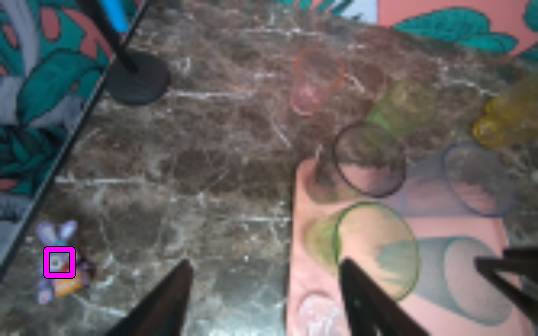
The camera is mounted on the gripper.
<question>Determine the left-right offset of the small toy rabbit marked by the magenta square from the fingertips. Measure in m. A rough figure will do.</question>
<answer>The off-center distance of the small toy rabbit marked by the magenta square from the gripper centerline is 0.26 metres left.</answer>
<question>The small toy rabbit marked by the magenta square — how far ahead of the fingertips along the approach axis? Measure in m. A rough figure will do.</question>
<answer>Counting only the direction the gripper points, the small toy rabbit marked by the magenta square is ahead of the jaw tips by 0.11 metres.</answer>
